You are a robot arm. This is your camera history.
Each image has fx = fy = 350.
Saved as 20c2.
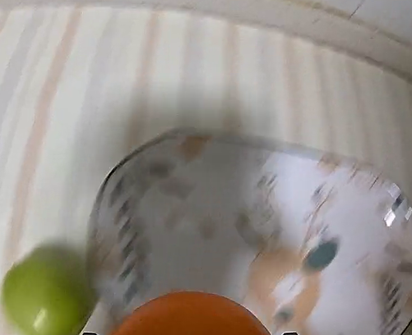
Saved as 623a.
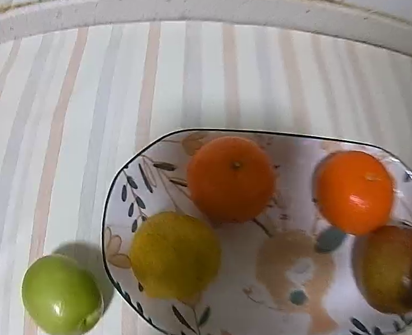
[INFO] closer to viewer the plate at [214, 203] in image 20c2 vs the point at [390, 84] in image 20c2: The plate at [214, 203] in image 20c2
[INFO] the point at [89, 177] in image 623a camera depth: 28.3 centimeters
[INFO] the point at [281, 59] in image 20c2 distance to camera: 35.0 centimeters
